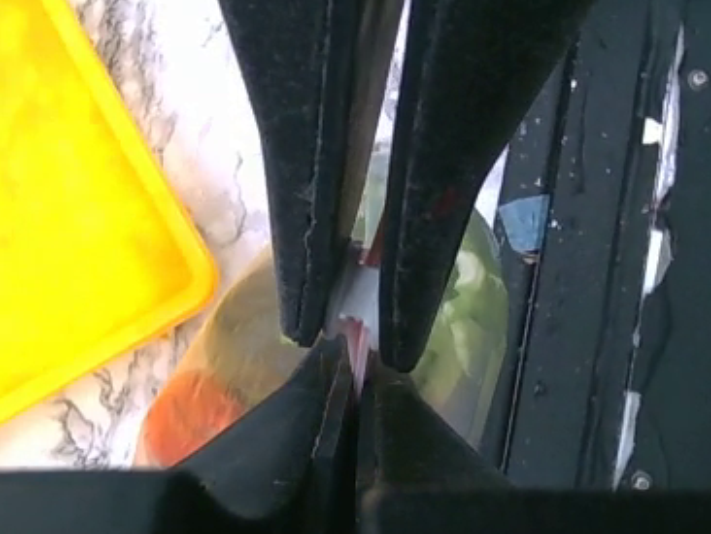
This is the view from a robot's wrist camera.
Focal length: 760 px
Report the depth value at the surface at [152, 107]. About 47.4 cm.
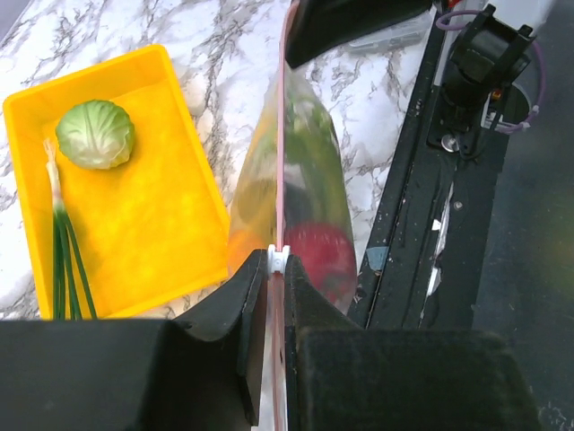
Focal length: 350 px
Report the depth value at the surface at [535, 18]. About 38.3 cm.
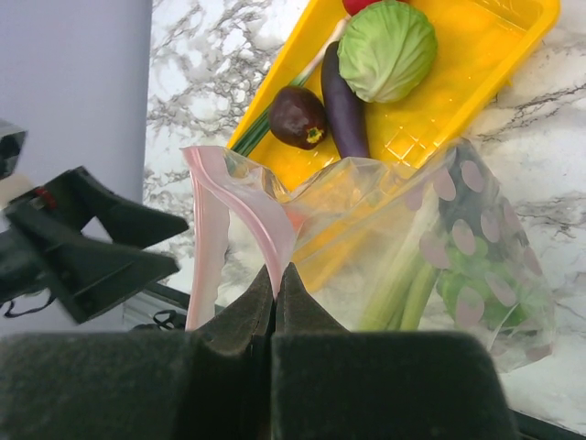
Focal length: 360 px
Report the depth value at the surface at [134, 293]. About 28.6 cm.
